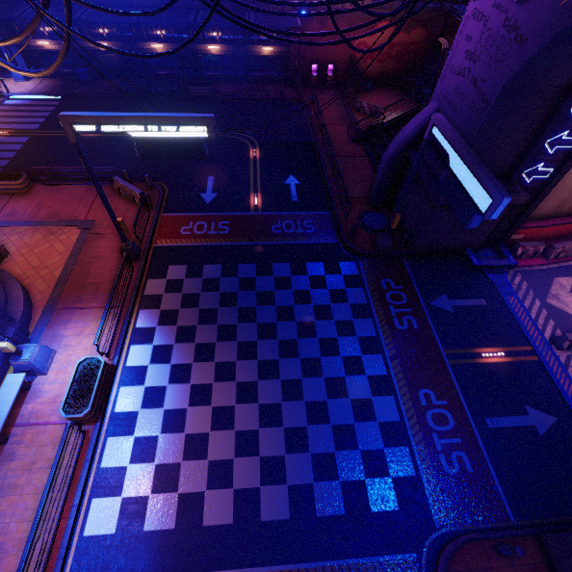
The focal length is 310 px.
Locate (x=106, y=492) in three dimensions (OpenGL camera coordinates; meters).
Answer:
(-5.96, -6.83, -10.27)

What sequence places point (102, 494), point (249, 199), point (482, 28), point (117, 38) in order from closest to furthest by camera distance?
point (102, 494)
point (482, 28)
point (249, 199)
point (117, 38)

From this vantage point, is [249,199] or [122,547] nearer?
[122,547]

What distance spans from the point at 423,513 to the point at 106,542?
33.1ft

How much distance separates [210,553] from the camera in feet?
31.3

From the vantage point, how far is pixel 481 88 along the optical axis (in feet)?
40.3

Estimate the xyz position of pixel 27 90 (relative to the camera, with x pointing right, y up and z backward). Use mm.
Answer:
(-23580, 17906, -27260)

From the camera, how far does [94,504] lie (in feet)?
33.0

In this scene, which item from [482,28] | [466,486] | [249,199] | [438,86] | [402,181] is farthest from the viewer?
[249,199]

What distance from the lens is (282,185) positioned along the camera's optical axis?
68.5ft

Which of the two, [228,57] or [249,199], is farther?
[228,57]

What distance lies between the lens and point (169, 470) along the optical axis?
1075 cm

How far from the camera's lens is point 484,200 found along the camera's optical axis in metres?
9.51

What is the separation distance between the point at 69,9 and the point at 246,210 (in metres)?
11.3

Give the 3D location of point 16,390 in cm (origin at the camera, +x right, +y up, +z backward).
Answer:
(-979, -378, -1111)

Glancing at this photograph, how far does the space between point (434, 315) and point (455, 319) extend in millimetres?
955

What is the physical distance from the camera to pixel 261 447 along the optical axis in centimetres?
1134

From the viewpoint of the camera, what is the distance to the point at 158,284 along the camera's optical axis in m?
15.4

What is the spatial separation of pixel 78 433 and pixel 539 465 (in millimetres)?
16740

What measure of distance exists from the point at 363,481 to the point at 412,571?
99.5 inches

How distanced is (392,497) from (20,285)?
17.6m

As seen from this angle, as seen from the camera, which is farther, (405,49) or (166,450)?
(405,49)

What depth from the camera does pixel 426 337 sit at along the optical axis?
47.4 feet
